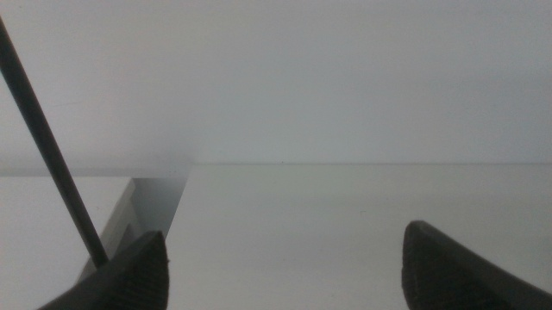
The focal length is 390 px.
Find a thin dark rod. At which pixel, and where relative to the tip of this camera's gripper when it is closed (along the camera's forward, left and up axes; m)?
(47, 147), offset (0.207, 0.197, 0.036)

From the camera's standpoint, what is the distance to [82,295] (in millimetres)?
81

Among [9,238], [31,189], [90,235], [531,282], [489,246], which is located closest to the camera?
[90,235]

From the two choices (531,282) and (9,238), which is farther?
(9,238)

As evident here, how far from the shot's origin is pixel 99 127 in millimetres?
668

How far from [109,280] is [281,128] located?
579mm

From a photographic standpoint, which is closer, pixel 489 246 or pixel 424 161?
pixel 489 246

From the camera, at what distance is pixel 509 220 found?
56.0 cm

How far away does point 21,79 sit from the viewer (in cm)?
29.7

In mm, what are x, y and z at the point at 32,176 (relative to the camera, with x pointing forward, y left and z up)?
(731, 462, -36)

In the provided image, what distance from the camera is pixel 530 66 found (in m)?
0.587

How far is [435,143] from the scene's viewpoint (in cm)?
67.2

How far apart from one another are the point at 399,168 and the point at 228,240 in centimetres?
31.8

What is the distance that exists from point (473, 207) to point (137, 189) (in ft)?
1.910

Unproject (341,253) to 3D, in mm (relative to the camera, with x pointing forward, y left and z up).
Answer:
(534, -83, -132)

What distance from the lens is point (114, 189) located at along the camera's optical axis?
65.6cm

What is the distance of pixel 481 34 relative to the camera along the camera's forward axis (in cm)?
56.4

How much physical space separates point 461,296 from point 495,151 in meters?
0.680
